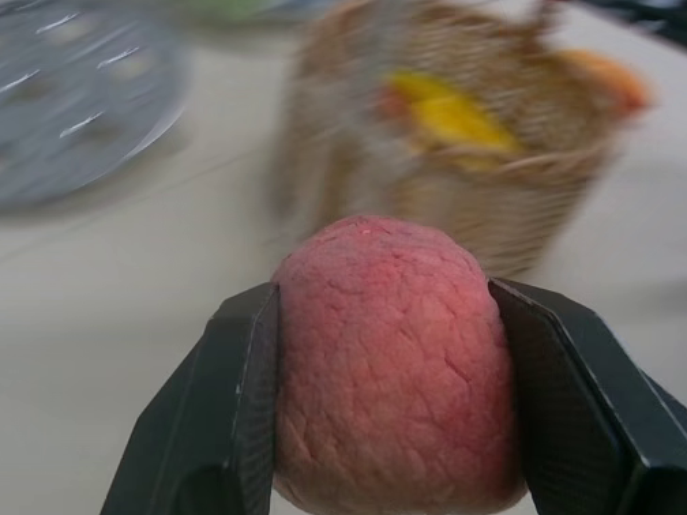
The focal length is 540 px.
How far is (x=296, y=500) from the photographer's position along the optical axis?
3.11 inches

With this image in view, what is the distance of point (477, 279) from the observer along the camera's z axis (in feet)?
0.298

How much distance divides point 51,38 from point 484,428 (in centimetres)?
44.6

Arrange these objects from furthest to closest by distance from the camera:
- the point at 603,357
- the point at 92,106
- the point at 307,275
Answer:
the point at 92,106 > the point at 307,275 > the point at 603,357

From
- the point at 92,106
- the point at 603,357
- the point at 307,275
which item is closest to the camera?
the point at 603,357

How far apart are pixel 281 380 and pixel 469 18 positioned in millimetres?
341

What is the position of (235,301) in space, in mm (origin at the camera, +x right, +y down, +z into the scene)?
(-16, 7, 80)

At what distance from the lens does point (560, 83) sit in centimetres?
36.6

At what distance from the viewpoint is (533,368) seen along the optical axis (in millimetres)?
75

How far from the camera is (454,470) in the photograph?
7.4 centimetres

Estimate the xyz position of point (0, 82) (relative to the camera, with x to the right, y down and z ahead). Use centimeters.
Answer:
(-23.1, -11.9, 35.1)

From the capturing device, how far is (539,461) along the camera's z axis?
73mm

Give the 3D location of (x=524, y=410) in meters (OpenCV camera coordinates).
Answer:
(0.026, 0.022, 0.078)

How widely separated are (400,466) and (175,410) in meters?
0.032

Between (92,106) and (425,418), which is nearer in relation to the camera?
(425,418)

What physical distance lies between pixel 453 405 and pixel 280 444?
0.026m

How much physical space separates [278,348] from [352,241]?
0.022m

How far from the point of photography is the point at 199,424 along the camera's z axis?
0.198 feet

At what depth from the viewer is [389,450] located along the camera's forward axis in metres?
0.074

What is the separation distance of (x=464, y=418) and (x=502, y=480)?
10 millimetres

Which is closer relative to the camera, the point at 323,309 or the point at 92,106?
the point at 323,309

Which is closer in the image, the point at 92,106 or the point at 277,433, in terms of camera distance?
the point at 277,433

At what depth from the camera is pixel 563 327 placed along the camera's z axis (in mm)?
71
